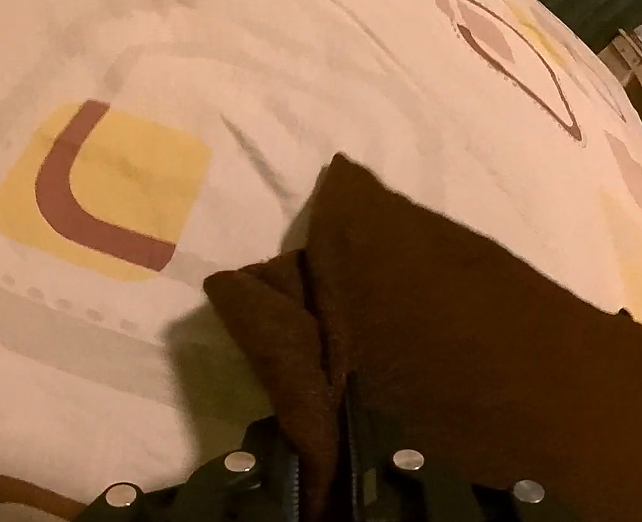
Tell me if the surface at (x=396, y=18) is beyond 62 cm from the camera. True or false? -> false
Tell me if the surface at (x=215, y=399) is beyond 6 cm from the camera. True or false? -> true
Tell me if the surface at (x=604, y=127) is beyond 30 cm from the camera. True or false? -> true
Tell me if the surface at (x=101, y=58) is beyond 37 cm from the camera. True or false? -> false
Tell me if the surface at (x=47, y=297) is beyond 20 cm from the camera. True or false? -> false
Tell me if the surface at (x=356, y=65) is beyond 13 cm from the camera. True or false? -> true
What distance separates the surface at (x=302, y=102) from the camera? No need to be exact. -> Roughly 20 cm.
